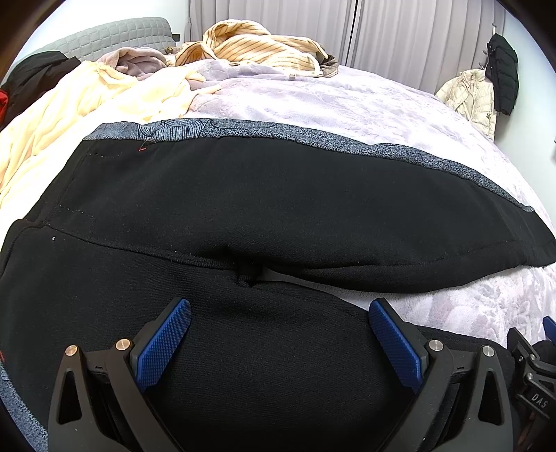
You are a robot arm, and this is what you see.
[INFO] measured depth of the crotch seam junction @ (248, 275): 117 mm
[INFO] the black pants @ (264, 209) camera depth: 134 mm
[INFO] the spot at (165, 188) observed depth: 148 mm
[INFO] depth of the spot at (329, 146): 199 mm
